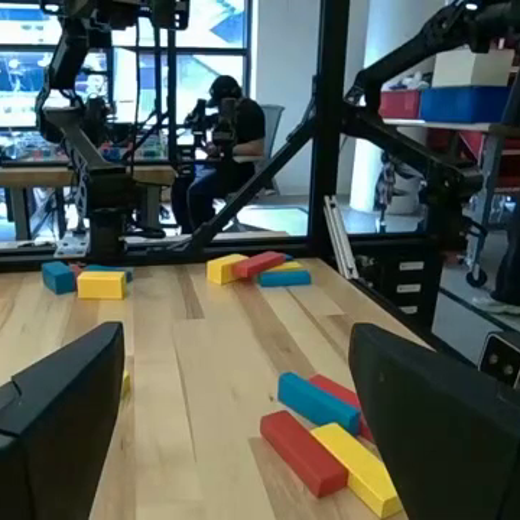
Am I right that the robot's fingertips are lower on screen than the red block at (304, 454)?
No.
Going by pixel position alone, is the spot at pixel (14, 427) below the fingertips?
Yes.
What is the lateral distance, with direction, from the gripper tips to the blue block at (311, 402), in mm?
Should be 82 millimetres to the right.
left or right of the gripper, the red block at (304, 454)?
That's right.
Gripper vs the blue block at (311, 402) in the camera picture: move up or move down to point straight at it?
Down, in its own frame.
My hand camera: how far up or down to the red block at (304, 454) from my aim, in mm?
About 179 millimetres down.
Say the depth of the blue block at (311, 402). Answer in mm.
Approximately 380 millimetres.
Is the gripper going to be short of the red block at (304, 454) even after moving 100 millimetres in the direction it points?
Yes.
